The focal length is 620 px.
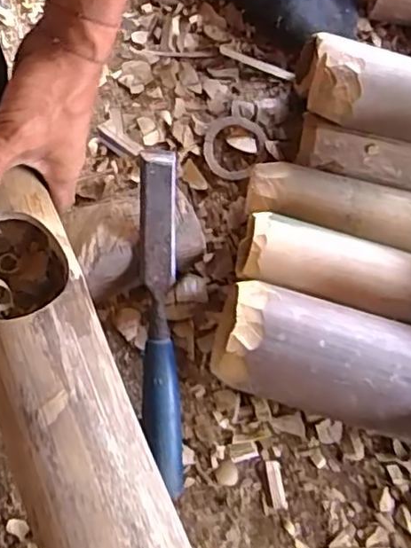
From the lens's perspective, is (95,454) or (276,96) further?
(276,96)

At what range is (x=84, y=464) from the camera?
32.5cm

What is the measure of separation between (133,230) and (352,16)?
0.29m

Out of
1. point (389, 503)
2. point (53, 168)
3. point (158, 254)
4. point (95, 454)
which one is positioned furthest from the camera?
point (389, 503)

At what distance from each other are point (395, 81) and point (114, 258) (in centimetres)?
23.4

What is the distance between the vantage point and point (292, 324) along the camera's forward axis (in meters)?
0.40

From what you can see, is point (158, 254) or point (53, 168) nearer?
point (53, 168)

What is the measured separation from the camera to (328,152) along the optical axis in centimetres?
48.3

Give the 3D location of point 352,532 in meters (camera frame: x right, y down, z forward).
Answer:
(0.094, 0.169, 0.459)

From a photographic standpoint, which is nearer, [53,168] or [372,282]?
[53,168]

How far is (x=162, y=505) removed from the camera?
0.34 metres

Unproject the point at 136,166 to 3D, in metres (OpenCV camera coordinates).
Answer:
(-0.058, -0.089, 0.495)

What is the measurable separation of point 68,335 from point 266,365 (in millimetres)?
125

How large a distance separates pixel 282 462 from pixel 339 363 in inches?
4.31

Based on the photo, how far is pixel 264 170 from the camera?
0.47m

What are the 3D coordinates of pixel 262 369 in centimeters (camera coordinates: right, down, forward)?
(3.2, 5.5, 39.4)

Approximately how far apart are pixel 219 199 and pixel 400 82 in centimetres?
15.9

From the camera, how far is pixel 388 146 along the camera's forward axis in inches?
18.79

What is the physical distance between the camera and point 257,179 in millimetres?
464

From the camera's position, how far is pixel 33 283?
15.49 inches

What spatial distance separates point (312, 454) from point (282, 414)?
3.2cm

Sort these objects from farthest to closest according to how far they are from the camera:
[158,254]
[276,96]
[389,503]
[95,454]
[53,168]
[276,96], [389,503], [158,254], [53,168], [95,454]

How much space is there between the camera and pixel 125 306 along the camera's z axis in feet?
1.54
